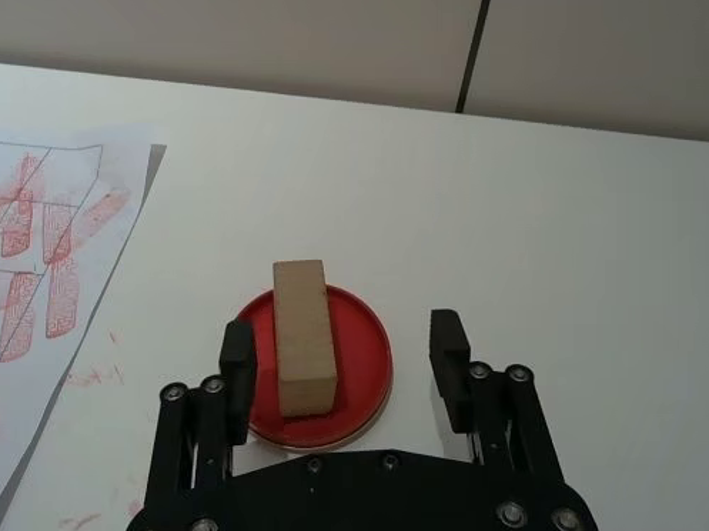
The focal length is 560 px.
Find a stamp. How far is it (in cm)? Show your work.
Position in the image: (304, 336)
Endpoints: (300, 260), (309, 415)
Apparent span = √((309 - 300)² + (415 - 260)²) = 155 px
Real span ≈ 5.7 cm
Depth = focal length × real span / apparent span = 560 × 5.7 / 155 = 20.6 cm
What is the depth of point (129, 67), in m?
0.354
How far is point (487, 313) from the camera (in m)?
0.254
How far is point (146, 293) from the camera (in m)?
0.248
